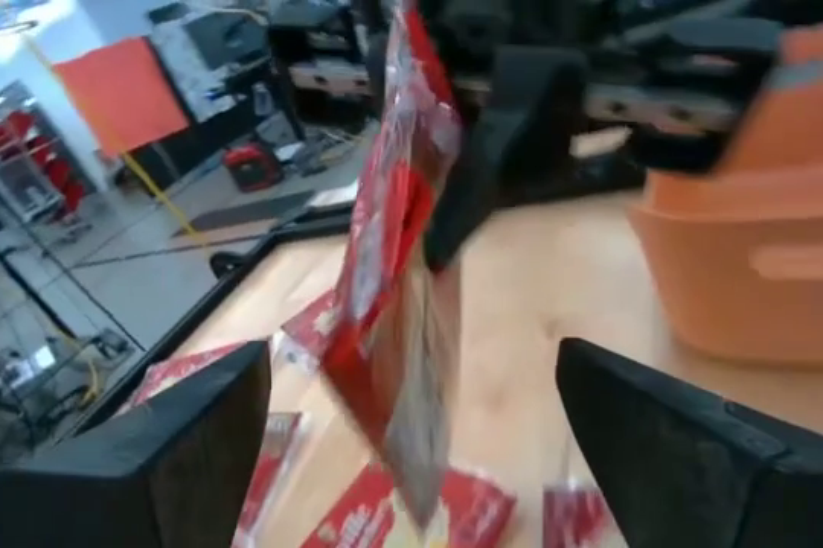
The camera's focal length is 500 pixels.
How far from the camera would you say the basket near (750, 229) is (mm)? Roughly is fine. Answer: around 242mm
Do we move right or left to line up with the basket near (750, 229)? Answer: right
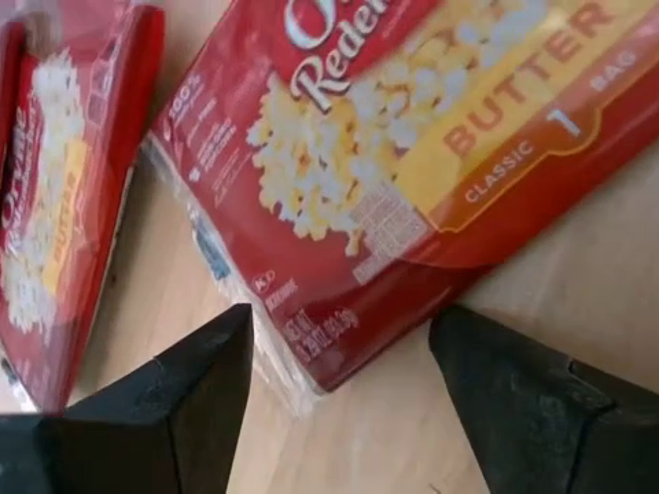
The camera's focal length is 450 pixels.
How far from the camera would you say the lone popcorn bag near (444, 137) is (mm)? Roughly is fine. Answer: around 85mm
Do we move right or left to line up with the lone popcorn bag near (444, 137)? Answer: right
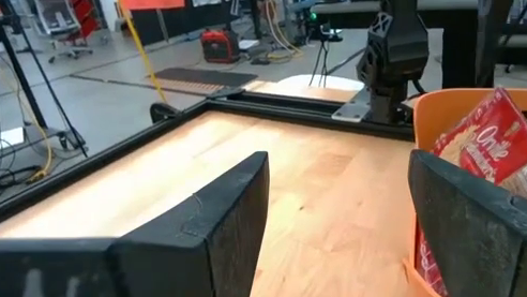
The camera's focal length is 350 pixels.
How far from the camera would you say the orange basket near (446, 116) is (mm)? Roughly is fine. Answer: around 347mm
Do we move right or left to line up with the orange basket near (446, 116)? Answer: right
